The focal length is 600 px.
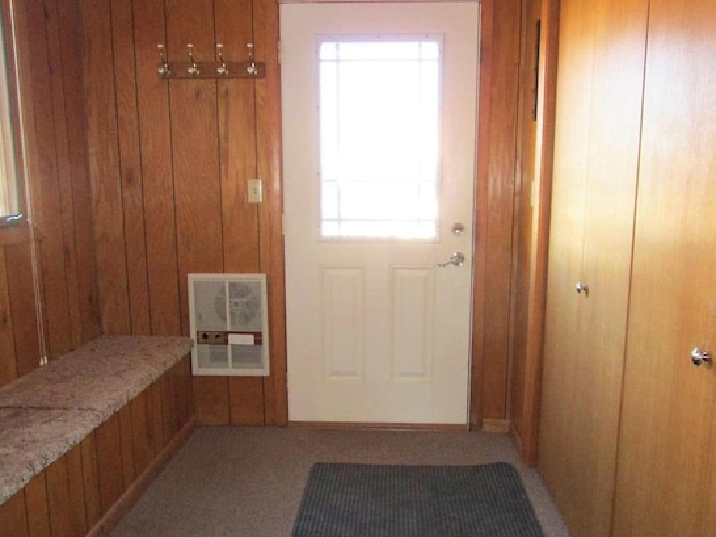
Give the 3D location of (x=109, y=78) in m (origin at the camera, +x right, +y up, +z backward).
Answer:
(-1.18, 0.90, -2.92)

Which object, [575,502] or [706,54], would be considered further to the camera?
[575,502]

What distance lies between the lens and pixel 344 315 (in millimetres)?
3014

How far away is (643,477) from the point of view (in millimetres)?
1502

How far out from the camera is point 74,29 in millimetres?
2822

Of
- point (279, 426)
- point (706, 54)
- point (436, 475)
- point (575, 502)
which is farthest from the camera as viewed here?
point (279, 426)

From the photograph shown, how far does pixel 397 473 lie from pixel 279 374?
0.82 metres

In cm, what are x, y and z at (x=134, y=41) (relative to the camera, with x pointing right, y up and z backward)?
(-105, 107, -289)

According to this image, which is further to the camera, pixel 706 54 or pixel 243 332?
pixel 243 332

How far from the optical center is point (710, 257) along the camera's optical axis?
1.20 m

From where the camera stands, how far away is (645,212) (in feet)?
5.03

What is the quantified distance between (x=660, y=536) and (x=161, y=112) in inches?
105

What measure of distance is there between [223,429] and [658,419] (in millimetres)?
2229

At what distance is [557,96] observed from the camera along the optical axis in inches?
93.6

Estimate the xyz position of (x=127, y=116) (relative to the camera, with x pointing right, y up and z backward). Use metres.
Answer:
(-1.10, 0.73, -2.94)

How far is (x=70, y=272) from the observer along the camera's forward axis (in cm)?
275

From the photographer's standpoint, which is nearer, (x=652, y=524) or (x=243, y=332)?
(x=652, y=524)

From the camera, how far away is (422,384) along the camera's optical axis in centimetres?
302

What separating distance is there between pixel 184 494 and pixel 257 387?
2.39ft

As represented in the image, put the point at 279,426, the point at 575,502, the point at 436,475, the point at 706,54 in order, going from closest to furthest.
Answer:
the point at 706,54
the point at 575,502
the point at 436,475
the point at 279,426

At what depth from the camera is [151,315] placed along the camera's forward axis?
3052 mm

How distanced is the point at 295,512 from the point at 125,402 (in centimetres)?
77

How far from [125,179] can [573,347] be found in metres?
2.21
